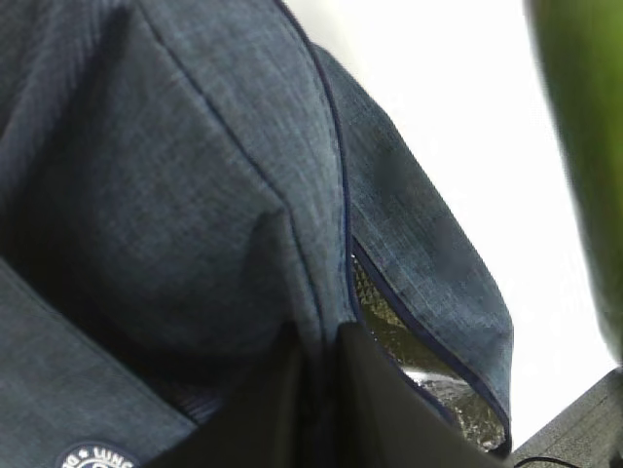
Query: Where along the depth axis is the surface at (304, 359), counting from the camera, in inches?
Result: That's 3.9in.
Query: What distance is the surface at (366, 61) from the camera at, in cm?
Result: About 23.6cm from the camera.
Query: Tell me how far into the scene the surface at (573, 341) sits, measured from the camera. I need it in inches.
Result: Around 16.1in.
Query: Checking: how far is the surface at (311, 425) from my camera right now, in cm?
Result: Roughly 9.5cm from the viewpoint.
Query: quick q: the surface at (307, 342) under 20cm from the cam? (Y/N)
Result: Y
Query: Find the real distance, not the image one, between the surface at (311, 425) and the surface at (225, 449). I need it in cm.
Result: About 3.3cm apart.
